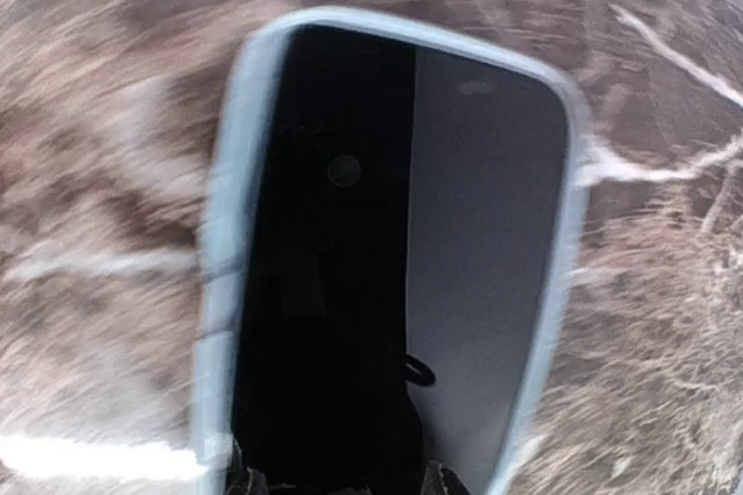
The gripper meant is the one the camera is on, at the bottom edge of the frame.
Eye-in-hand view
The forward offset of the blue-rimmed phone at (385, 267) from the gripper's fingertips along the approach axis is 3.2 cm.
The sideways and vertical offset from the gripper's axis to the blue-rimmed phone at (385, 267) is 0.9 cm right and 3.9 cm up.
